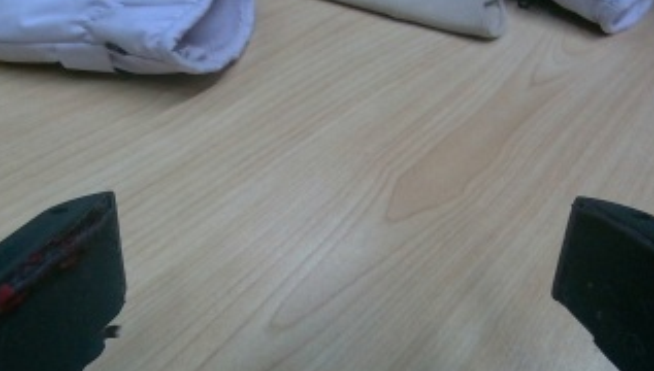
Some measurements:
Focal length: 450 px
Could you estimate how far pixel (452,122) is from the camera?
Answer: around 21.2 cm
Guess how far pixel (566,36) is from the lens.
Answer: around 28.0 cm
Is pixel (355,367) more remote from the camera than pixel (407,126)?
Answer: no
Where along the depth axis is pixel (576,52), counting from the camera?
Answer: around 26.5 cm
